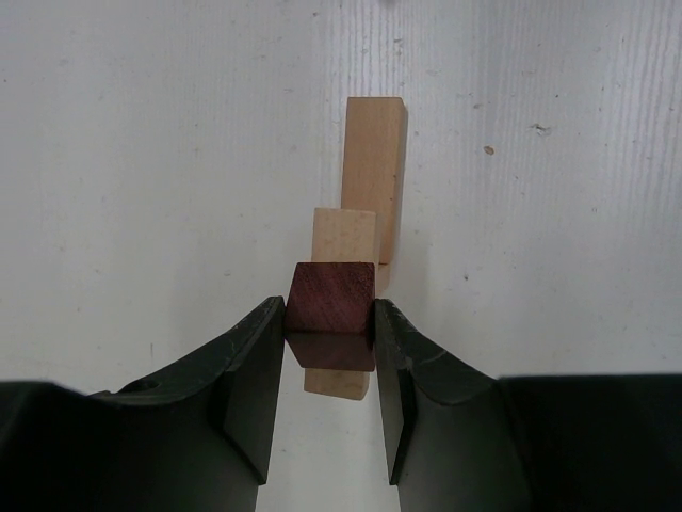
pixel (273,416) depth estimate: 12.3cm
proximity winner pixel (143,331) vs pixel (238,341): Pixel (238,341)
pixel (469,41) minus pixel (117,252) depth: -6.6cm
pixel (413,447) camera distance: 6.5cm
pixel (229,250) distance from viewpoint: 26.7cm
